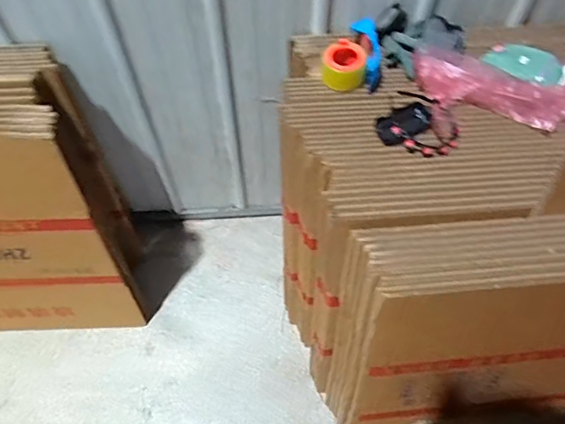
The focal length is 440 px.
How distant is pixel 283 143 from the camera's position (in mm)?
934

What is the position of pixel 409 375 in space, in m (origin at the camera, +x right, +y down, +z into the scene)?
(0.268, 0.345, 0.920)

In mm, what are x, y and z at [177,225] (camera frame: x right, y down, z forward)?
(-374, 49, 1597)

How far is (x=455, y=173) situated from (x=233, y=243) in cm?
95.1

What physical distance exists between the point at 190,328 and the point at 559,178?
3.559 ft

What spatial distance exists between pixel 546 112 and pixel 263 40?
2.115 feet

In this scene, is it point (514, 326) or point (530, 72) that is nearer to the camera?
point (514, 326)

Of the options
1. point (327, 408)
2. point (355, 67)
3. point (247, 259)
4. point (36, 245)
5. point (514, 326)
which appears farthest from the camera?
point (247, 259)

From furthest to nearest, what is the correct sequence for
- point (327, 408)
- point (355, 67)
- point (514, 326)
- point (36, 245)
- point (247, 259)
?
point (247, 259), point (327, 408), point (36, 245), point (355, 67), point (514, 326)

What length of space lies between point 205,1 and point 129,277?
0.739m

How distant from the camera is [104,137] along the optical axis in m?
1.260

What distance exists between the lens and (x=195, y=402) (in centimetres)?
126.2

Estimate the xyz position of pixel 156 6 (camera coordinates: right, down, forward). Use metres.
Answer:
(-0.268, -0.436, 0.968)

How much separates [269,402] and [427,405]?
0.469 m

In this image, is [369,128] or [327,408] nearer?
[369,128]

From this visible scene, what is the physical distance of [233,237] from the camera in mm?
1634

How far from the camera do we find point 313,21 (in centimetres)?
104.4

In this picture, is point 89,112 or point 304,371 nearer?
point 89,112

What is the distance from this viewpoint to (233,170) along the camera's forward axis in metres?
1.483

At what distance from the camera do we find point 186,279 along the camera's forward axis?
151.0 centimetres

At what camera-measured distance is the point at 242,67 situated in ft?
3.736

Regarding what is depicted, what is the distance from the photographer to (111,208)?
1300mm

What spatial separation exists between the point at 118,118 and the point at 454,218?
90.4 cm
